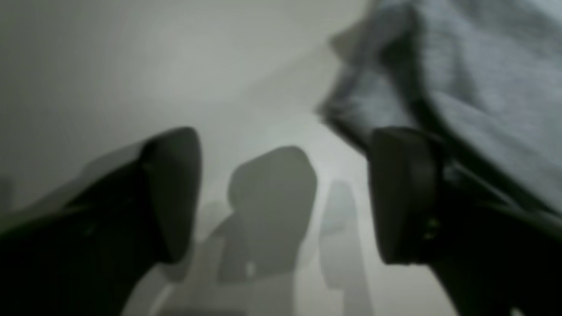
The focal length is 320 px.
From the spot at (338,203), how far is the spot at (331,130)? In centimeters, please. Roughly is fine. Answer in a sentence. The estimated distance from the spot at (331,130) to the spot at (338,203) is 4 cm.
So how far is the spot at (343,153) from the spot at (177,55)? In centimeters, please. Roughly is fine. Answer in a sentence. The actual distance between the spot at (343,153) and the spot at (177,55) is close to 9 cm.
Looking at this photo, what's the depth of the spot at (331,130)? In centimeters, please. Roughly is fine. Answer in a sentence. Measured from the camera, the spot at (331,130) is 16 cm away.
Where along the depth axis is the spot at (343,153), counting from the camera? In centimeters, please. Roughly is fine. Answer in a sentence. The scene depth at the spot at (343,153) is 16 cm.
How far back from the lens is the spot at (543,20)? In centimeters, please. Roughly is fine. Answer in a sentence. The spot at (543,20) has a depth from the camera of 19 cm.
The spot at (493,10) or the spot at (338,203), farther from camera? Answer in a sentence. As for the spot at (493,10) and the spot at (338,203), the farther away is the spot at (493,10).
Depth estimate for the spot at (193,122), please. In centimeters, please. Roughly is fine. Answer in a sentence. The spot at (193,122) appears at a camera distance of 14 cm.
